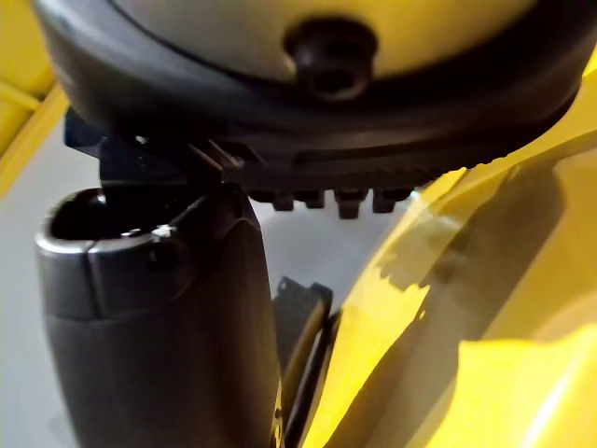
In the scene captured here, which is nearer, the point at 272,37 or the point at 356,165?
the point at 272,37

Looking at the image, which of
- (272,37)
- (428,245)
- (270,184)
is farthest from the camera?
(428,245)

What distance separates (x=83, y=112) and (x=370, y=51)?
0.167 ft

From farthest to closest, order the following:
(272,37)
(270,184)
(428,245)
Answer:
(428,245)
(270,184)
(272,37)

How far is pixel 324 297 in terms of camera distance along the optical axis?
5.22 inches

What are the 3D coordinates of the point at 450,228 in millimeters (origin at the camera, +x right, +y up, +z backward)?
(49, 0, -94)

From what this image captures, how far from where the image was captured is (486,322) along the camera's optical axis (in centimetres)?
6.7

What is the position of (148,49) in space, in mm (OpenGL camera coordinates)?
(-23, 27, -42)

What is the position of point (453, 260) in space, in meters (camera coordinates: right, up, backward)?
(0.046, -0.010, -0.086)

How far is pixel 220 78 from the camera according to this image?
0.146ft

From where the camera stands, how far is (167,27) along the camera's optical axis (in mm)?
42

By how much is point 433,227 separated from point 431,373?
0.164ft

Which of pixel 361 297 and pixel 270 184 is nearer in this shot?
pixel 270 184

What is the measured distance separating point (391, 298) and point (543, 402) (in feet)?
0.178

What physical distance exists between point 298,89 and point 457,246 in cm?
7.0

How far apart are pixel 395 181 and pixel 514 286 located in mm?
38

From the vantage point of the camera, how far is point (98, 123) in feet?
0.170

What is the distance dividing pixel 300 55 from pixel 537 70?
0.036 meters

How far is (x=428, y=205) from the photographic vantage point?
110 mm

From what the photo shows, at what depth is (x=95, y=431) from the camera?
0.144ft

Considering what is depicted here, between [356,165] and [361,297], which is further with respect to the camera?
[361,297]

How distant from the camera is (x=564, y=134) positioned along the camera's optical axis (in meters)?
0.085

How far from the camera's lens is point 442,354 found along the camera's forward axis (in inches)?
2.78
